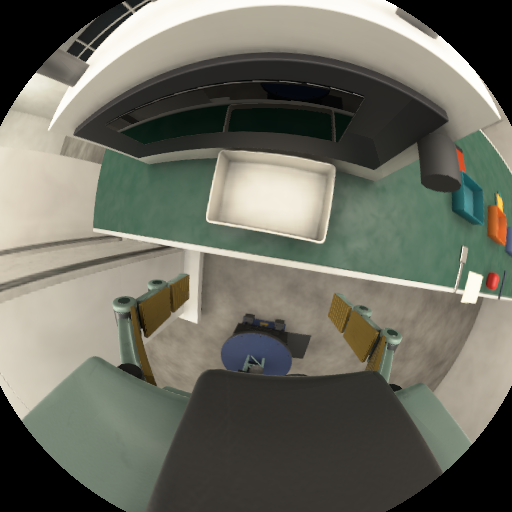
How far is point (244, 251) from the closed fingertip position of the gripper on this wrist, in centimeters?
12.1

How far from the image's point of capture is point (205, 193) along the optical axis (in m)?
0.299

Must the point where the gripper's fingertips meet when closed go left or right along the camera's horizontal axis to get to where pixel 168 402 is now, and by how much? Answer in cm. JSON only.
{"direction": "left", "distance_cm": 2.7}

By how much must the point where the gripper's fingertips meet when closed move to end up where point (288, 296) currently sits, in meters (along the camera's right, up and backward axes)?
(0.222, -0.235, -0.977)

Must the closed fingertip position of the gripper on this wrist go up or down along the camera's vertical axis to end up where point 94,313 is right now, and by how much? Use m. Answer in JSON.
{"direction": "down", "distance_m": 0.172}

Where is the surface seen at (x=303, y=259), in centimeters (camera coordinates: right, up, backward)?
(8.1, -0.6, -28.8)

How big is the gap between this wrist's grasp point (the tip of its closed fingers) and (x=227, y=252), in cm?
13.6

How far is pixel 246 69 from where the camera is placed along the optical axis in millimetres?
66

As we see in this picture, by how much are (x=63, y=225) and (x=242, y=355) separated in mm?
1535

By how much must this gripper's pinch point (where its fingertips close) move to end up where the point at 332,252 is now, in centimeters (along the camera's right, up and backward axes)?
(12.5, 5.5, -7.8)

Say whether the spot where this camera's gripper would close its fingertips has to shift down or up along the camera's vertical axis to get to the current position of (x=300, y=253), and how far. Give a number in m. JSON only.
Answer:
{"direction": "up", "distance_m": 0.054}

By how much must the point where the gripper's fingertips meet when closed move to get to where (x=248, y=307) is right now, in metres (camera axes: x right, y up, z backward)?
(-0.061, -0.331, -1.040)

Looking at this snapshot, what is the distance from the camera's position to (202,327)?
134.2 cm

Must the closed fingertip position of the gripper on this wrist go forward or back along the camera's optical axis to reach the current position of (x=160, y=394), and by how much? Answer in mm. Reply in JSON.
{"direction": "back", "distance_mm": 171}

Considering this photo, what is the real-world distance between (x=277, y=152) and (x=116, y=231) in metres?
0.435

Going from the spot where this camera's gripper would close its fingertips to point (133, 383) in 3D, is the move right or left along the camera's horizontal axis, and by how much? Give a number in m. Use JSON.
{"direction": "left", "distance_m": 0.038}

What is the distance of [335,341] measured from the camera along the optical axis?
1167mm

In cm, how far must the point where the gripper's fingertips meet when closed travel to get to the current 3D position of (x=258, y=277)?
99.8

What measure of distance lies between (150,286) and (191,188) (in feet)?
0.746

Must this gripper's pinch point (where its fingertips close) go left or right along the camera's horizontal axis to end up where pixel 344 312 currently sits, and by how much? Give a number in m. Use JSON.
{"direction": "right", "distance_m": 0.088}
